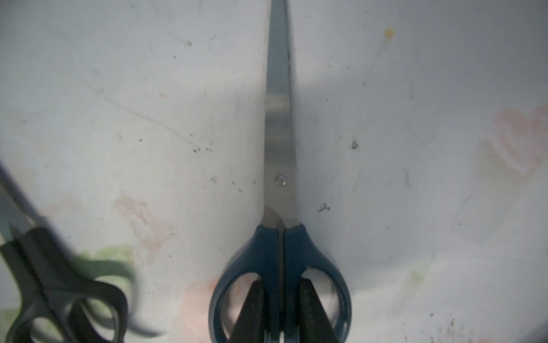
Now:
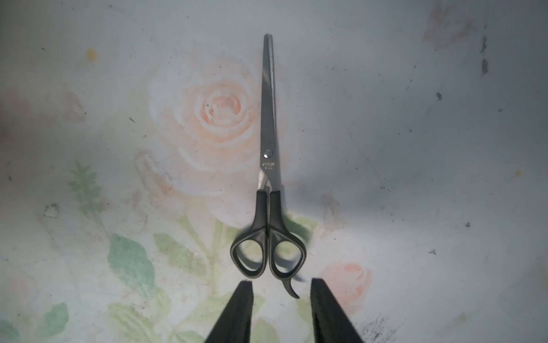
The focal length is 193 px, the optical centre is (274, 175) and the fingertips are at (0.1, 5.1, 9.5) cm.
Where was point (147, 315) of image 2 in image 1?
out of view
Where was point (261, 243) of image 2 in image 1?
[48, 316]
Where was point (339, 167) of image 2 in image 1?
[115, 151]
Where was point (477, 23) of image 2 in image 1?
out of view
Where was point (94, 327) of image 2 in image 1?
out of view
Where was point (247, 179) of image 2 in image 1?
out of view
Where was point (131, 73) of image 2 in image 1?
out of view
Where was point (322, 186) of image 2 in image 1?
[106, 188]
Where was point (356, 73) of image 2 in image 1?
out of view
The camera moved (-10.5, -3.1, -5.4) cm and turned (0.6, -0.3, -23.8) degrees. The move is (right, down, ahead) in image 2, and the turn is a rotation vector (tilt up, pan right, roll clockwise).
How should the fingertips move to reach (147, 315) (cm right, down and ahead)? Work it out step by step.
Same point in image 1: out of view, so can't triangulate
Estimated depth: about 15.4 cm
Right of the camera: about -10.3 cm
Down from the camera: about 10.4 cm
From the fingertips = (right, down, depth) - fingertips = (-10.3, 10.4, 15.4) - (0.1, 5.1, 9.5) = (-10.4, 5.3, 5.9) cm
Would closing now pinch that exact spot? no
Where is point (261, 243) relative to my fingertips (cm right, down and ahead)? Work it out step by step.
Same point in image 1: (48, 316)
Lens distortion: small
Without the rotation = (48, 316) rotated by (-0.6, 0.3, 23.8) degrees = (11, 215)
Disparity in x = 11 - 261 = -250 px
Pixels from centre = 11 - 274 = -263 px
Depth = (focal length * move right - pixels from centre * move ahead) / disparity = (193 * (-10.5) - (-263) * (-5.4)) / (-250) = (-2026.5 - 1420.2) / (-250) = -3446.7 / (-250) = 13.8 cm
Right of the camera: about -1.0 cm
Down from the camera: about 4.5 cm
From the fingertips = (right, down, depth) - fingertips = (-1.0, 4.5, 13.8) - (0.1, 5.1, 9.5) = (-1.1, -0.6, 4.3) cm
Would closing now pinch that exact spot? no
